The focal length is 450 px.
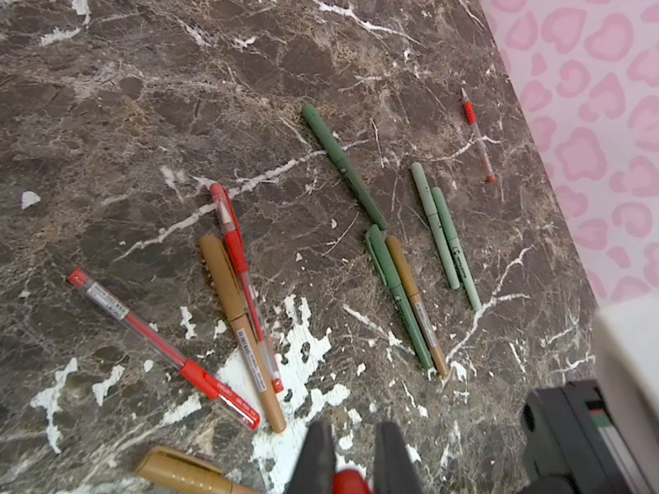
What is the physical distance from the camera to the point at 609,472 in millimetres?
128

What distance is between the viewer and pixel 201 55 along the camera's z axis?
0.37 m

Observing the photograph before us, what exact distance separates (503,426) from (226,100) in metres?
0.43

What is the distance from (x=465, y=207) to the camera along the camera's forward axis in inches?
22.11

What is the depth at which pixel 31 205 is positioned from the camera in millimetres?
272

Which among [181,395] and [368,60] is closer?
[181,395]

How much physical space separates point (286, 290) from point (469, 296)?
24.3cm

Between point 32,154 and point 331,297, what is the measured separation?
0.23 meters

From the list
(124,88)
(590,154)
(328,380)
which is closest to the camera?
(124,88)

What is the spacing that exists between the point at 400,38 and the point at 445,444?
44.7 centimetres

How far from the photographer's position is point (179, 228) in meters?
0.33

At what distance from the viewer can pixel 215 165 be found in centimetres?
35.4

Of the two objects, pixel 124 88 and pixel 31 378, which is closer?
pixel 31 378

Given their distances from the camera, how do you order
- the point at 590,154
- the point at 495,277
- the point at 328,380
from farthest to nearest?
1. the point at 590,154
2. the point at 495,277
3. the point at 328,380

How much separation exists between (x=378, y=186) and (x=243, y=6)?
0.21 meters

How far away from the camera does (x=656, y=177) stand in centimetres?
69.3

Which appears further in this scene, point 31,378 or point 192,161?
point 192,161

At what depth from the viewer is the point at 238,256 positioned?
339 millimetres

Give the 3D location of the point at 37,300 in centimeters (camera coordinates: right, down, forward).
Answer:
(-16.2, 2.6, 26.5)

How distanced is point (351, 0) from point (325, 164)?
0.23 m

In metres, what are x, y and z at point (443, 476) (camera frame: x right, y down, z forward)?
(0.104, 0.191, 0.429)

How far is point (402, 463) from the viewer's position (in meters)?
0.08

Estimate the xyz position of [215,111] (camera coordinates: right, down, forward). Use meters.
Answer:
(-0.093, -0.105, 0.364)
